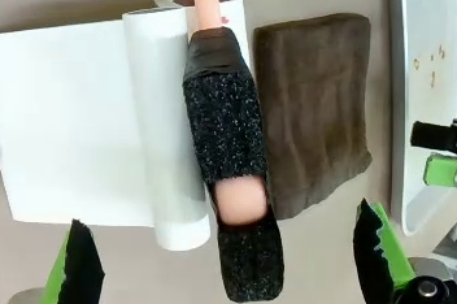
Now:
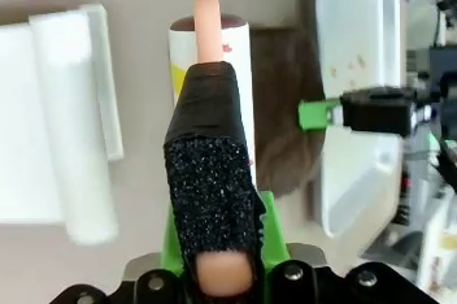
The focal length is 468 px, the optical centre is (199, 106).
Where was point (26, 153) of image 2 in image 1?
[114, 154]
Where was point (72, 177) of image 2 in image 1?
[163, 180]
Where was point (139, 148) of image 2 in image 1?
hidden
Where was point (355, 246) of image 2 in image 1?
[428, 243]
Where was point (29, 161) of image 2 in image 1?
[116, 162]
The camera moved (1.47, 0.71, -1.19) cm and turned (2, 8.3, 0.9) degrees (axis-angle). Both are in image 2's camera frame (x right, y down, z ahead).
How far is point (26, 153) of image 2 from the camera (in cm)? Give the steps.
Match in image 1: (114, 154)
Lens distortion: too large to triangulate
Depth: about 21.9 cm
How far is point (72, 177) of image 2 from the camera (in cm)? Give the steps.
Match in image 1: (163, 180)
Lens distortion: too large to triangulate
Depth: about 20.7 cm
